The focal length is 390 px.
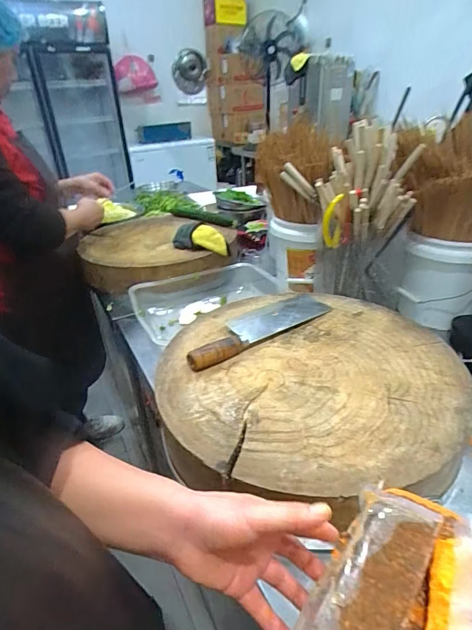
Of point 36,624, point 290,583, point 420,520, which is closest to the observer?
point 36,624

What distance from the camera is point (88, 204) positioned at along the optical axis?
3.641 feet

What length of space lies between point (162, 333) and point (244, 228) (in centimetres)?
65.0

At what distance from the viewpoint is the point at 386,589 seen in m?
0.247

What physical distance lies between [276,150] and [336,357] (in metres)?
0.466

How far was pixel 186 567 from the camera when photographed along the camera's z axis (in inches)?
11.47

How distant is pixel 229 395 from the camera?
550 mm

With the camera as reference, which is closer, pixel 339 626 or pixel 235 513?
pixel 339 626

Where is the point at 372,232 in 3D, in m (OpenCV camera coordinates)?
(0.257, -0.154, 0.727)

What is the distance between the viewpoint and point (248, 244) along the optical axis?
1.349m

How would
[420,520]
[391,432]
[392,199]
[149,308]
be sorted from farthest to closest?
[149,308] → [392,199] → [391,432] → [420,520]

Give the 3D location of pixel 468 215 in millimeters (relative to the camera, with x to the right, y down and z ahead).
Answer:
(409, -174, 682)

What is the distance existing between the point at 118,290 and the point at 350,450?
0.776 m

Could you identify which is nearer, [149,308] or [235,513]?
[235,513]

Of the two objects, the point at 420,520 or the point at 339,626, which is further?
the point at 420,520

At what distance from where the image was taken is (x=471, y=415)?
0.490 meters

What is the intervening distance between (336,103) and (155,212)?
55.88 inches

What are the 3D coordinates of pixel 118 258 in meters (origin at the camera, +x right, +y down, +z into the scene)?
(-0.313, -0.149, 1.030)

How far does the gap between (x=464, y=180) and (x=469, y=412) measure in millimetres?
382

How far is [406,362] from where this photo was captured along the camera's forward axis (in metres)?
0.590

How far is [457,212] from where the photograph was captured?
685 mm

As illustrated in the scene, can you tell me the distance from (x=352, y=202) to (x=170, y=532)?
1.914 ft

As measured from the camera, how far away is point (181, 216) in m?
1.313
